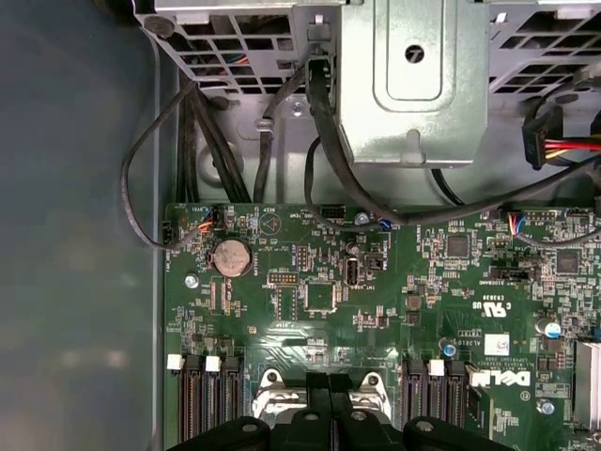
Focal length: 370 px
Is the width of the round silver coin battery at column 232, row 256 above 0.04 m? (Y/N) N.
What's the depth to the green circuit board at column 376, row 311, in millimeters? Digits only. 204
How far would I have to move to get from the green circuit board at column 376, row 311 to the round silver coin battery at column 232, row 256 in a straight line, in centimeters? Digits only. 8.4
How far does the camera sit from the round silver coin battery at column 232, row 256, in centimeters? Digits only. 20.2
